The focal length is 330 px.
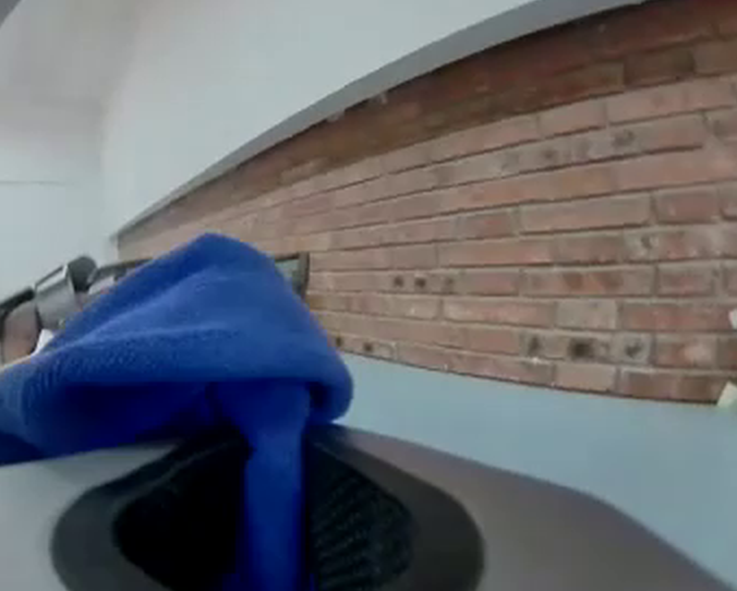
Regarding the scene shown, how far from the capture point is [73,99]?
7.651 ft

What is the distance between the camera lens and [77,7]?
4.298 ft

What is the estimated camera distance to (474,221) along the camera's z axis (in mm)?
707

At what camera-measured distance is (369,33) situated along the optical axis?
0.60 metres

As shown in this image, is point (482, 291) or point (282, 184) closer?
point (482, 291)

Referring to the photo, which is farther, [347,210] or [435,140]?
[347,210]

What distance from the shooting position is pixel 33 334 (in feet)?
0.50

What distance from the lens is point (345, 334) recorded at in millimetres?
986

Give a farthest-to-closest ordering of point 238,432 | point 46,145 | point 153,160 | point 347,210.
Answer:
point 46,145 → point 153,160 → point 347,210 → point 238,432

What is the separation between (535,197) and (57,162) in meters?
4.17

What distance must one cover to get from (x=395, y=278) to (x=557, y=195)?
1.337 feet

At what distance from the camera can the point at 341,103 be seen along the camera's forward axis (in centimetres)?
76.0

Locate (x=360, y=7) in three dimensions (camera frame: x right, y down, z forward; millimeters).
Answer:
(20, -631, 592)

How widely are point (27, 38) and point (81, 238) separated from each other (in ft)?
6.98

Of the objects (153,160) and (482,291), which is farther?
(153,160)

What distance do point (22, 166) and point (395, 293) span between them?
13.145 feet

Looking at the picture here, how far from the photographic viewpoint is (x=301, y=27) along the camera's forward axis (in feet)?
2.31

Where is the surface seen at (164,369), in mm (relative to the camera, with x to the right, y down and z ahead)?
(-54, 22, 78)

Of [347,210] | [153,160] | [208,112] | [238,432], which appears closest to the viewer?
[238,432]

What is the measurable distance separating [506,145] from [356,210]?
1.354ft

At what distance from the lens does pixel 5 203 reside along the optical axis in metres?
2.01

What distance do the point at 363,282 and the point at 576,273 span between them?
1.678 ft

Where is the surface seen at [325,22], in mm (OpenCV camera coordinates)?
(-68, -660, 656)
